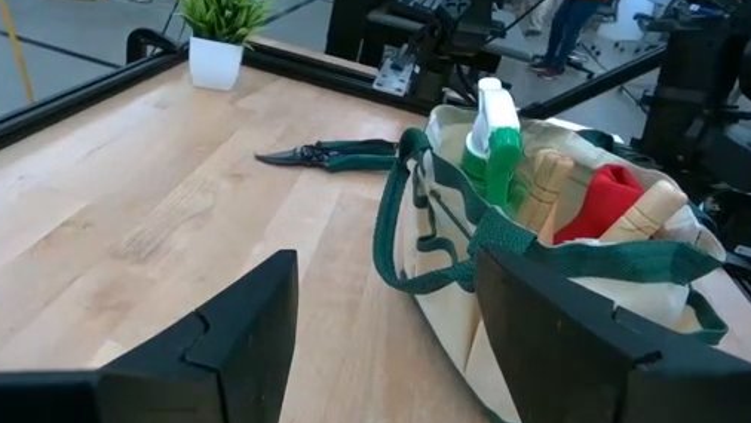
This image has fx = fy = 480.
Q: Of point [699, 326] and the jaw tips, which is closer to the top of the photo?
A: the jaw tips
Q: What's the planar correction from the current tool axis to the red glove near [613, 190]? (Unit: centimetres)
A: right 15.7 centimetres and down 5.1 centimetres
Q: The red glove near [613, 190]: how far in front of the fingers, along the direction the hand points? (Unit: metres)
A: 0.178 metres
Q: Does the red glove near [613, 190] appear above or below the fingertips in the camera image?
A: above
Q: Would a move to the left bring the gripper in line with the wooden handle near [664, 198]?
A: no
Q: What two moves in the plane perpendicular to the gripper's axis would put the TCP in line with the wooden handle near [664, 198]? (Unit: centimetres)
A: right 15.4 centimetres and down 3.6 centimetres
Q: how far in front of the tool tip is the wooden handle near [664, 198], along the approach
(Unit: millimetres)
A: 128 millimetres
